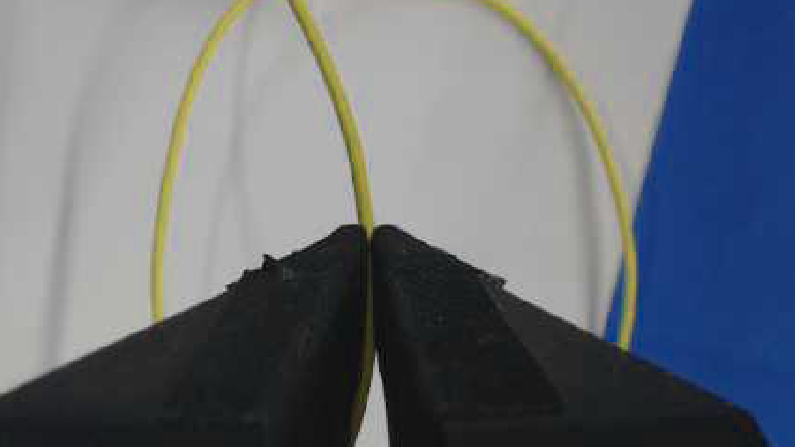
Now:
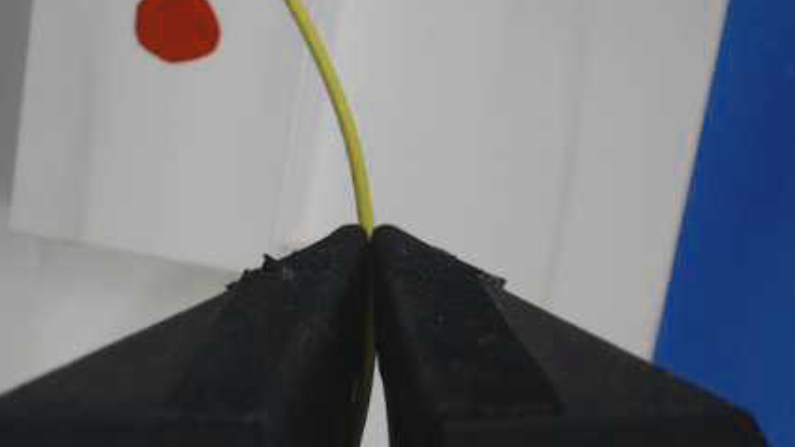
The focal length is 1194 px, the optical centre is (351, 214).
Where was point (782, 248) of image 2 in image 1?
[782, 4]
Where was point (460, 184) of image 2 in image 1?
out of view
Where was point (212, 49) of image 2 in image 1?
out of view
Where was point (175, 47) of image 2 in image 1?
out of view
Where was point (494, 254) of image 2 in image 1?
out of view
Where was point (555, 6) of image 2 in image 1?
out of view
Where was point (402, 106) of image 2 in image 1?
out of view
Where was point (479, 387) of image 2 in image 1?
on the gripper
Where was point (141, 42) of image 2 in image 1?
out of view
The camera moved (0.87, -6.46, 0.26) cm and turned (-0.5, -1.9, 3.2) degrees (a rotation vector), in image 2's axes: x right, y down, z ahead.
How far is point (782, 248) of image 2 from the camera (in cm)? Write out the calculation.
Same point in image 1: (782, 4)
Lens distortion: small
Without the rotation = (782, 4) rotated by (0.5, 1.9, -3.2) degrees = (815, -35)
Shift in y = -35 − 248 = -283 px
Pixels from centre = -35 − 214 = -249 px
Depth = (focal length × move down − pixels from centre × move ahead) / shift = (1194 × (-6.46) − (-249) × 0.26) / (-283) = (-7713.24 − (-64.74)) / (-283) = -7648.5 / (-283) = 27.0 cm
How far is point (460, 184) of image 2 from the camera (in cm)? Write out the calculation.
Same point in image 1: out of view, so can't triangulate
Depth by eye ≈ 26.4 cm
